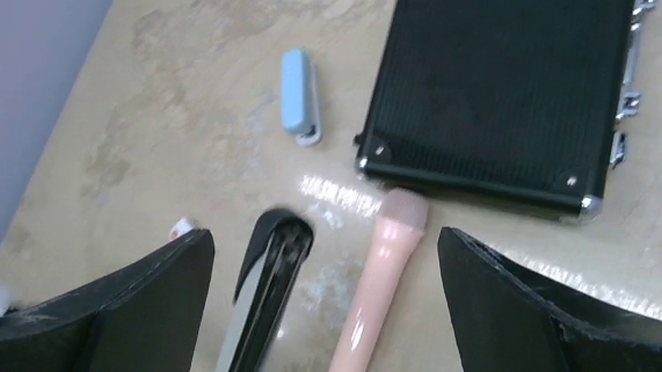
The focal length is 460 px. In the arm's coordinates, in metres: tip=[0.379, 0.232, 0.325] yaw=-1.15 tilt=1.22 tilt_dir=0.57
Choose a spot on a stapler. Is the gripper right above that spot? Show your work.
Stapler: pixel (281, 241)
Spot straight below the gripper: (454, 297)
Offset right in the image ≈ -0.053 m
Offset up in the image ≈ 0.015 m
Image right, in the arm's axes = (cos(yaw), sin(yaw)) = (cos(-1.15), sin(-1.15)) = (0.408, -0.913)
Image up, in the arm's axes = (-sin(yaw), cos(yaw)) = (0.913, 0.408)
Move = offset right × image right + offset up × image up = -0.053 × (0.408, -0.913) + 0.015 × (0.913, 0.408) = (-0.008, 0.055) m
Target = tip + move = (0.379, 0.232) + (-0.008, 0.055) = (0.371, 0.287) m
Length of the move = √((-0.008)² + 0.055²) = 0.056 m
Lined up (within 0.02 m)? 0.056 ≥ 0.02, so no
